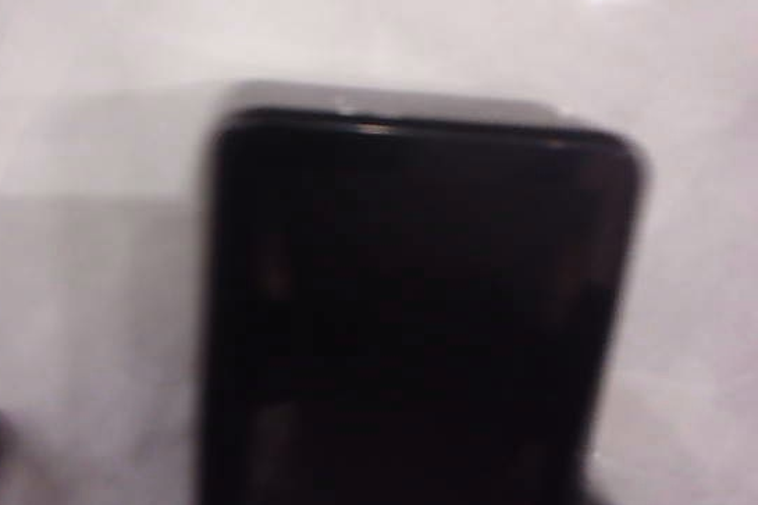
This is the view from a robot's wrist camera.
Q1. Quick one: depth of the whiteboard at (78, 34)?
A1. around 80 millimeters

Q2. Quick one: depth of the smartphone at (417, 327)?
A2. around 90 millimeters

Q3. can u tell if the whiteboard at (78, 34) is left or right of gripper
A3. left

